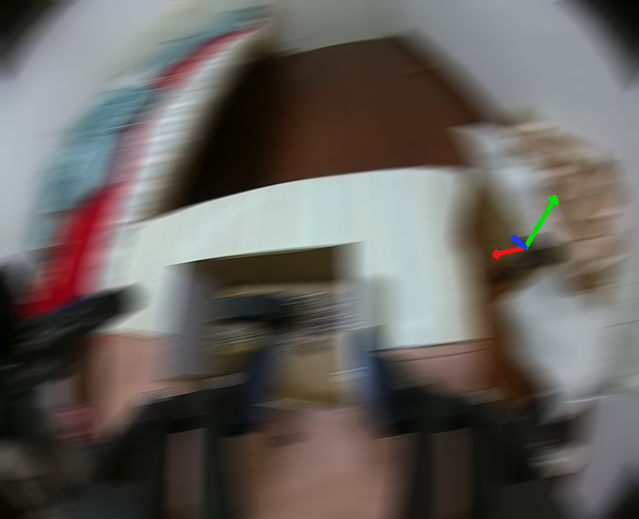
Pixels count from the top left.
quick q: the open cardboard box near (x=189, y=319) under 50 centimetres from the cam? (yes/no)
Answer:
Yes.
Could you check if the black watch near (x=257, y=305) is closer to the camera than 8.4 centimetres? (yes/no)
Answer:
No.
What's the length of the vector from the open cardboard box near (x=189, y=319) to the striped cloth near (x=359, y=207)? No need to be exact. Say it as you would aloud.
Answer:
Twenty-two centimetres.
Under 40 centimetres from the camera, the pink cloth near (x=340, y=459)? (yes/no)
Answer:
Yes.
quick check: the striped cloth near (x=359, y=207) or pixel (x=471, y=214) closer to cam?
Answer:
The striped cloth near (x=359, y=207).
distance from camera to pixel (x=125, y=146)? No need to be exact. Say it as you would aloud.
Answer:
Forty-seven centimetres.
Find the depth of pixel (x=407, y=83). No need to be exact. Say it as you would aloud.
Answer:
Ninety-six centimetres.
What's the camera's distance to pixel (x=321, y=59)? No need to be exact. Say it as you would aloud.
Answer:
One hundred twenty-eight centimetres.
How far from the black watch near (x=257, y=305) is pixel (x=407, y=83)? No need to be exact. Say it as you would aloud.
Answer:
One hundred thirty-nine centimetres.
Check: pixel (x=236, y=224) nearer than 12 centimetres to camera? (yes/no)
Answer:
No.
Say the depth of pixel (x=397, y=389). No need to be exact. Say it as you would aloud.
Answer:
Seven centimetres.
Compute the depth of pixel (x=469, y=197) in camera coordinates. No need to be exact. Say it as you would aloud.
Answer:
Sixty-eight centimetres.
